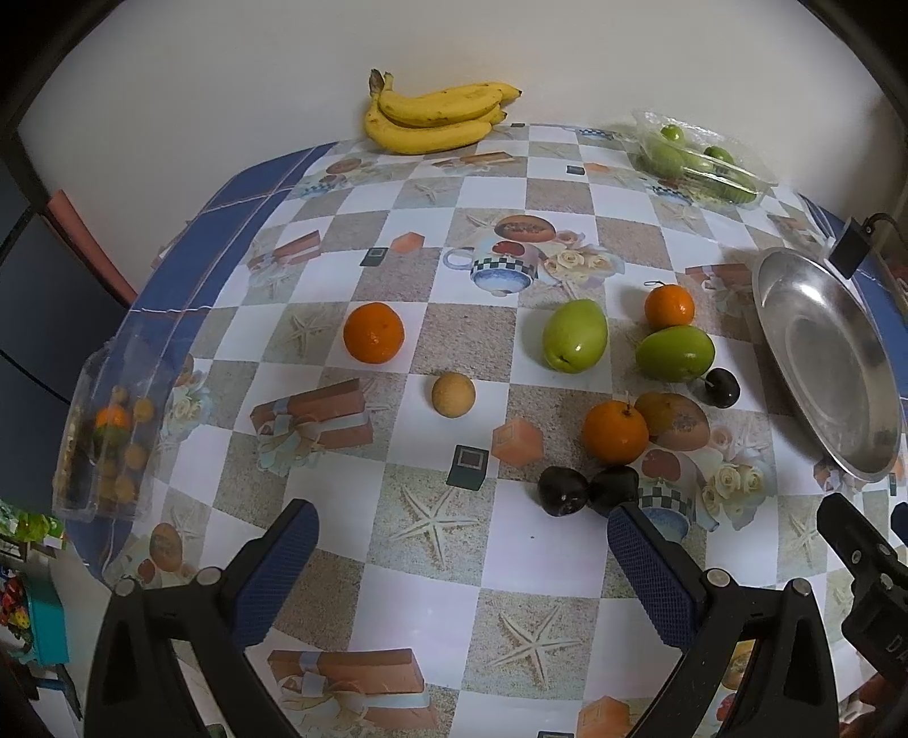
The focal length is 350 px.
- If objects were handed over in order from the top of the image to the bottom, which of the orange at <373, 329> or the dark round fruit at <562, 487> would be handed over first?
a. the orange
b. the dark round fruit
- a.
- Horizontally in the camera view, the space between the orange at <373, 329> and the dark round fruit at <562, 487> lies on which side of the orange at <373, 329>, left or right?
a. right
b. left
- a.
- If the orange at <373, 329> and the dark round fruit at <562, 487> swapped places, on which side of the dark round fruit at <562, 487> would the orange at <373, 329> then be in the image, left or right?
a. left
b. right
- b.
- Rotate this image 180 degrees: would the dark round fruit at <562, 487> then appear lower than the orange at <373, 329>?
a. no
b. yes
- a.
